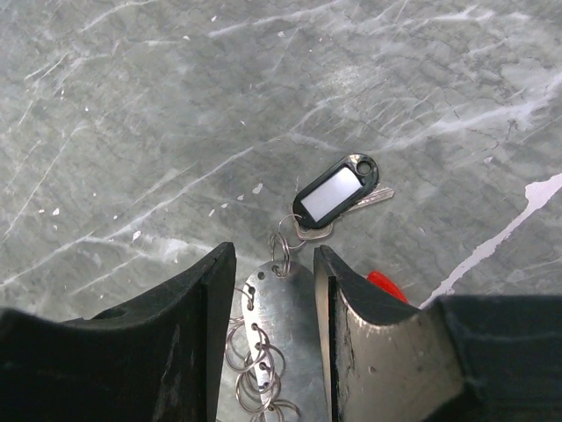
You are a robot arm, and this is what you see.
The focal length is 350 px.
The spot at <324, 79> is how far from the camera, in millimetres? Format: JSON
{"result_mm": 186}
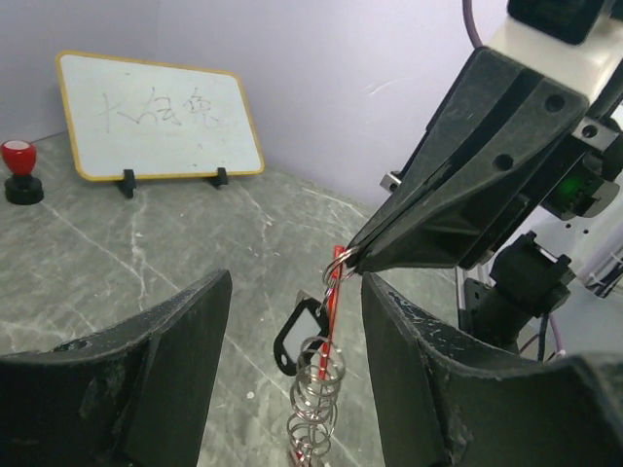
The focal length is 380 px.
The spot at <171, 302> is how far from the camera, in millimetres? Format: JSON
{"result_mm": 108}
